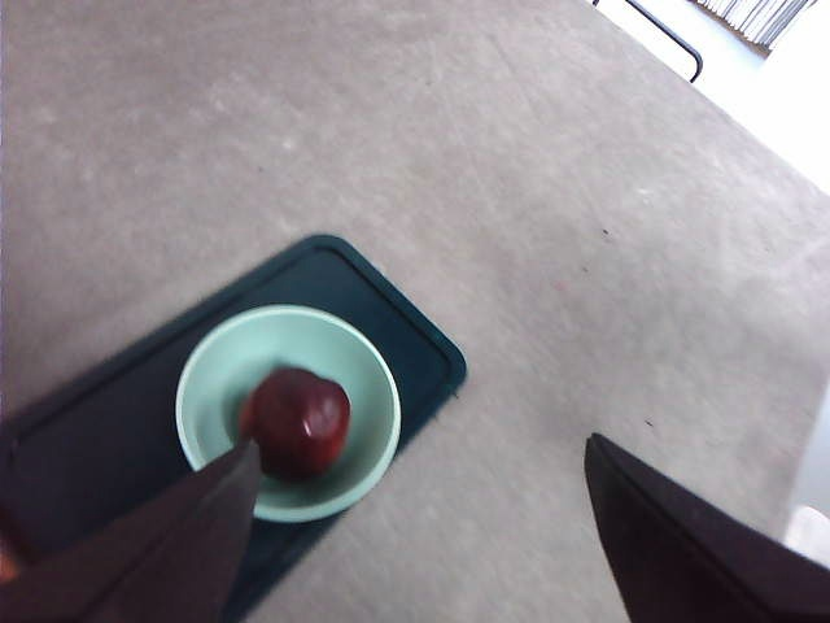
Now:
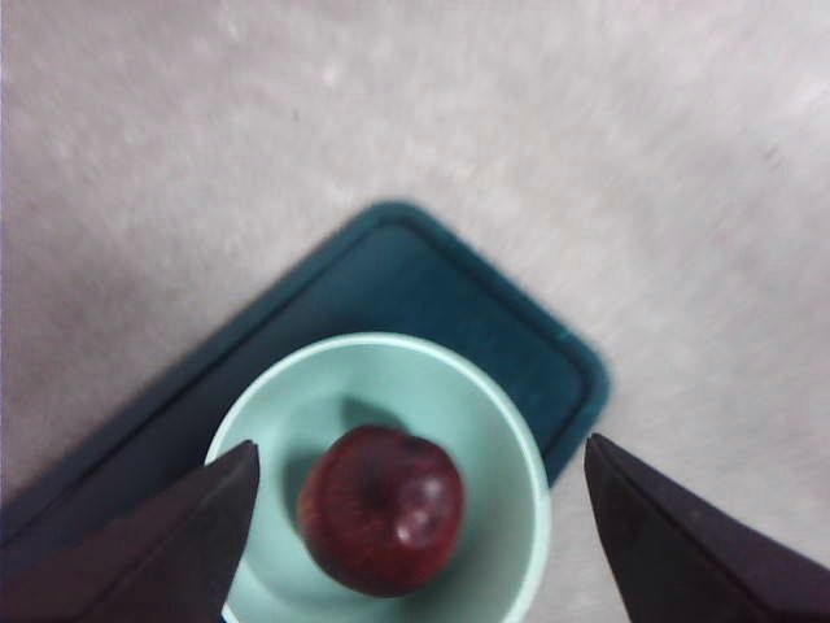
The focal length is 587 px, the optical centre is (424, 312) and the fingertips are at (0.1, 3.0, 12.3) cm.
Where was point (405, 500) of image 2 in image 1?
[310, 406]
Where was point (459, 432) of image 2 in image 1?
[352, 379]
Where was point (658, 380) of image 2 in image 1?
[503, 376]
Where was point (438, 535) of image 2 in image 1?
[331, 431]
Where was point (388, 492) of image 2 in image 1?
[300, 401]
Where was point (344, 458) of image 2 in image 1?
[273, 382]
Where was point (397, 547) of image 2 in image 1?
[303, 435]
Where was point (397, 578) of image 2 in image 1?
[303, 457]
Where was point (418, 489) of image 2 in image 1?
[319, 400]
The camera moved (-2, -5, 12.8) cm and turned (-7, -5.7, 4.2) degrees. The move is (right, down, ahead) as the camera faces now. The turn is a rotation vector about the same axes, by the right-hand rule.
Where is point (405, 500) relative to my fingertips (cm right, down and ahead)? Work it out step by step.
Match in image 1: (310, 406)
Lens distortion: small
Corrected for the turn = (310, 406) rotated by (7, 5.7, -4.2) degrees = (375, 338)
Shift in y = 338 - 500 = -162 px
Pixels from centre = 338 - 312 = 26 px
Depth = (focal length * move down - pixels from centre * move ahead) / shift = (587 * (-5) - 26 * 12.8) / (-162) = (-2935 - 332.8) / (-162) = -3267.8 / (-162) = 20.2 cm
Right of the camera = (x - centre x) * depth / focal length = (405 - 424) * 20.2 / 587 = -0.7 cm
Down from the camera = (y - centre y) * depth / focal length = (500 - 312) * 20.2 / 587 = 6.5 cm
Offset = (right, down, depth) - fingertips = (-0.7, 6.5, 20.2) - (0.1, 3.0, 12.3) = (-0.8, 3.5, 7.9) cm
If I closed now, would that point be between the fingertips? no
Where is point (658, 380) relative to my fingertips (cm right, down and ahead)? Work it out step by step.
Match in image 1: (503, 376)
Lens distortion: small
Corrected for the turn = (503, 376) rotated by (7, 5.7, -4.2) degrees = (565, 296)
Shift in x = 565 - 658 = -93 px
Pixels from centre = 565 - 424 = 141 px
Depth = (focal length * move right - pixels from centre * move ahead) / shift = (587 * (-2) - 141 * 12.8) / (-93) = (-1174 - 1804.8) / (-93) = -2978.8 / (-93) = 32.0 cm
Right of the camera = (x - centre x) * depth / focal length = (658 - 424) * 32.0 / 587 = 12.8 cm
Down from the camera = (y - centre y) * depth / focal length = (380 - 312) * 32.0 / 587 = 3.7 cm
Offset = (right, down, depth) - fingertips = (12.8, 3.7, 32.0) - (0.1, 3.0, 12.3) = (12.7, 0.7, 19.7) cm
If I closed now, would that point be between the fingertips? no
